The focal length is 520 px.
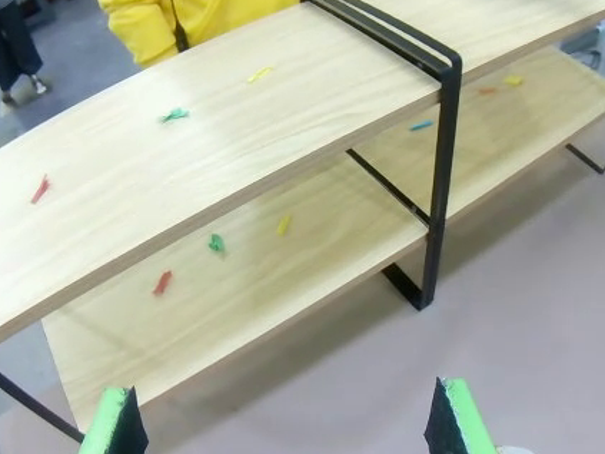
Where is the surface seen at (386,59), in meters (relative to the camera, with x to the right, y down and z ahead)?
(0.071, -0.140, 0.417)

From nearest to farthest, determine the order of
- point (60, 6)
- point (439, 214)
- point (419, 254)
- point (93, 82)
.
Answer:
1. point (439, 214)
2. point (419, 254)
3. point (93, 82)
4. point (60, 6)

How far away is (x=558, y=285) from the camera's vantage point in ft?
2.118

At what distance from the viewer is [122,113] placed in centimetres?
41.6

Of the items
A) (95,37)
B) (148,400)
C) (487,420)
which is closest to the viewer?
(148,400)

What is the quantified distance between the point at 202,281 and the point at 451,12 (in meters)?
0.366

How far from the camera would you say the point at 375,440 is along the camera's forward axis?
0.552m

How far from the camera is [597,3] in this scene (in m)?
0.469

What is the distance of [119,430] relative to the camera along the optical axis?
10.7 cm

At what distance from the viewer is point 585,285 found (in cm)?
63.9

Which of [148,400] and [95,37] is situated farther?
[95,37]

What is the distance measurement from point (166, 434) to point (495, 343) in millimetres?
421

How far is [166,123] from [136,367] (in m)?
0.233

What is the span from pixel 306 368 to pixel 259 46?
14.84 inches

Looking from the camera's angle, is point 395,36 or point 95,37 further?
point 95,37

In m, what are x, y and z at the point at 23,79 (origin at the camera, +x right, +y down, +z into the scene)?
(-1.714, -0.942, 2.822)

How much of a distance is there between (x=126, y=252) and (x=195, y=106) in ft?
0.472

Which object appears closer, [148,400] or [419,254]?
[148,400]

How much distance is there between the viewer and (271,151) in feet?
1.195

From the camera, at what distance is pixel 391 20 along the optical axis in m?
0.425

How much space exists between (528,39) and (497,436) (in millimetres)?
423

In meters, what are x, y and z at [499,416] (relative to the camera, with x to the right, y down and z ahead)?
(0.233, 0.216, 0.549)

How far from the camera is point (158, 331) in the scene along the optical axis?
491mm
